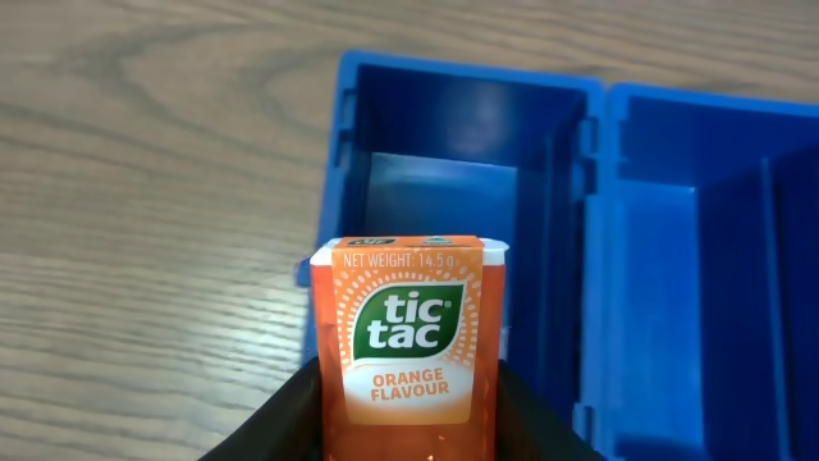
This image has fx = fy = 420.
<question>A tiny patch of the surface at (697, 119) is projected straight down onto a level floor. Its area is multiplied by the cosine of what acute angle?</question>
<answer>About 88 degrees</answer>
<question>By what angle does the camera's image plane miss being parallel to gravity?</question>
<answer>About 78 degrees</answer>
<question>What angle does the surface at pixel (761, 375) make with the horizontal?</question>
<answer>About 89 degrees</answer>
